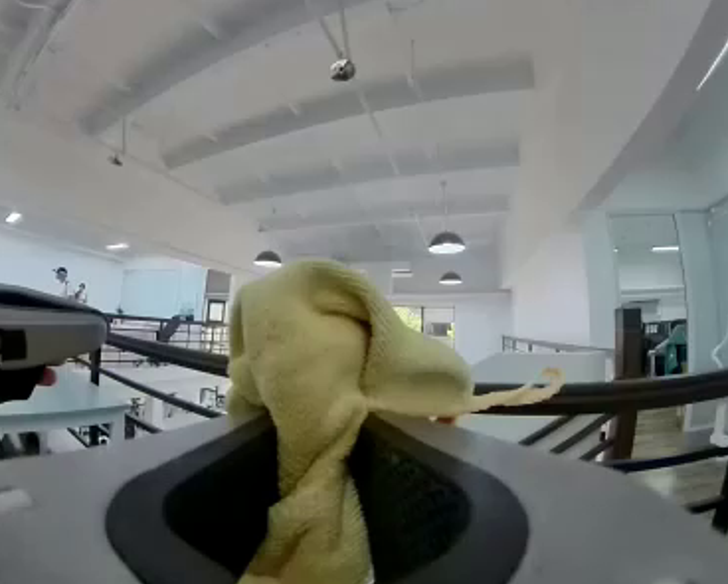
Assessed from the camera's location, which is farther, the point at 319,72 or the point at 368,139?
the point at 368,139

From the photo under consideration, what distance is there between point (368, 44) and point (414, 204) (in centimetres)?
306.1

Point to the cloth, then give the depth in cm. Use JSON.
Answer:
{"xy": [317, 396], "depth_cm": 8.3}

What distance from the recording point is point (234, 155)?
12.684 feet

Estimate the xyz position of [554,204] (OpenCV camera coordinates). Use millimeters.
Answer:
(1977, -847, 2770)

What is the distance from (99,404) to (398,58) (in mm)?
3508

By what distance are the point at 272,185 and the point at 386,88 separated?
2.632 metres

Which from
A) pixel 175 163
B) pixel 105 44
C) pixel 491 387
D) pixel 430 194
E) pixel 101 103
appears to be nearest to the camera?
pixel 491 387

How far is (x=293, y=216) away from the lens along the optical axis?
18.494 feet

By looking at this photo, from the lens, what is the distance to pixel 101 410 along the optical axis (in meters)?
0.890

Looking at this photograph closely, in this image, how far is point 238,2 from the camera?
1649mm

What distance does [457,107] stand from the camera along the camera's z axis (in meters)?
3.043

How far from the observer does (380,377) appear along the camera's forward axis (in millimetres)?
94

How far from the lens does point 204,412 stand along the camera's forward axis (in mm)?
1044

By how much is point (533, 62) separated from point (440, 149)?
1649 mm

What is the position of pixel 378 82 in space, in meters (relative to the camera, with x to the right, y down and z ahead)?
(0.213, -2.255, 2.794)

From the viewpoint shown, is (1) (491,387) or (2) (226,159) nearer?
(1) (491,387)

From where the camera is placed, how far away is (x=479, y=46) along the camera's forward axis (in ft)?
7.482
